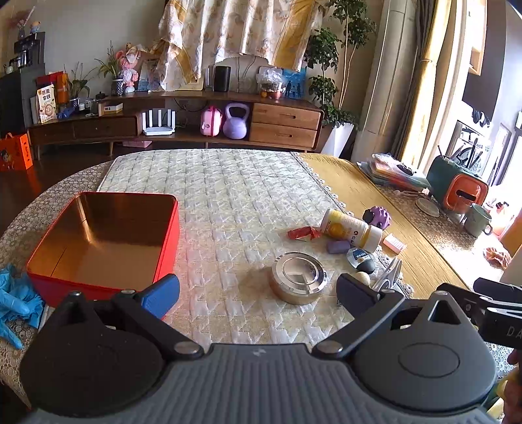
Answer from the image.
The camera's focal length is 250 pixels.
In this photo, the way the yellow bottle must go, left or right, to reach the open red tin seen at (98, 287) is left.
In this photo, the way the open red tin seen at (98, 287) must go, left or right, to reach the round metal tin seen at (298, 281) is right.
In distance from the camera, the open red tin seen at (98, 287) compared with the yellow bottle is closer.
